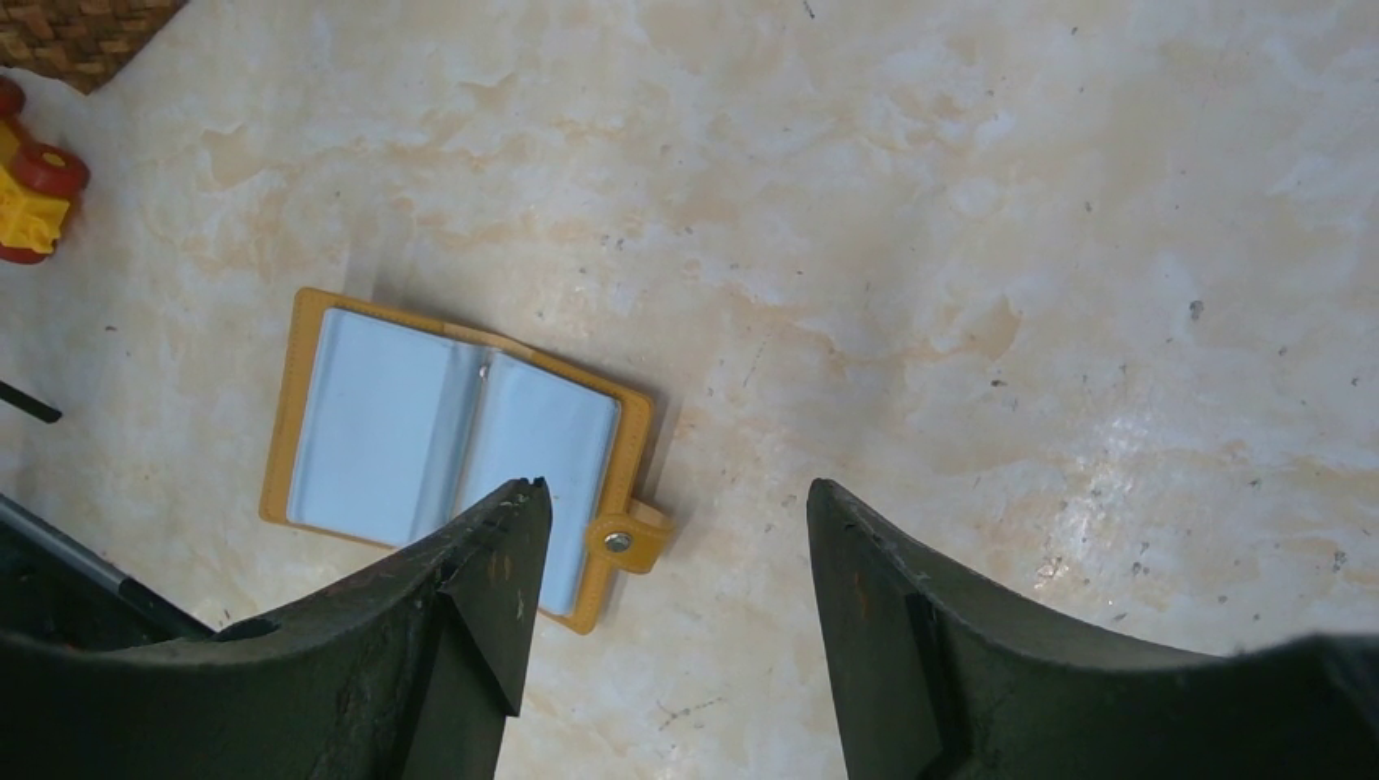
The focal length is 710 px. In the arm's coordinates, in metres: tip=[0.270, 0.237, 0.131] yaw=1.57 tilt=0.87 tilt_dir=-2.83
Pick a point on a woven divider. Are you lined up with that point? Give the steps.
Woven divider: at (69, 39)
Going straight down, the gripper lands at: (784, 436)
Gap right in the picture ≈ -0.331 m
Gap up in the picture ≈ 0.174 m
Picture right, in the arm's axes = (cos(yaw), sin(yaw)) = (cos(1.57), sin(1.57)) = (0.001, 1.000)
Picture up, in the arm's axes = (-sin(yaw), cos(yaw)) = (-1.000, 0.001)
Move = gap right × picture right + gap up × picture up = -0.331 × (0.001, 1.000) + 0.174 × (-1.000, 0.001) = (-0.174, -0.331) m
New position = tip + move = (0.270, 0.237) + (-0.174, -0.331) = (0.096, -0.094) m
Distance to move = √((-0.174)² + (-0.331)²) = 0.374 m
Lined up (within 0.02 m)? 0.374 ≥ 0.02, so no
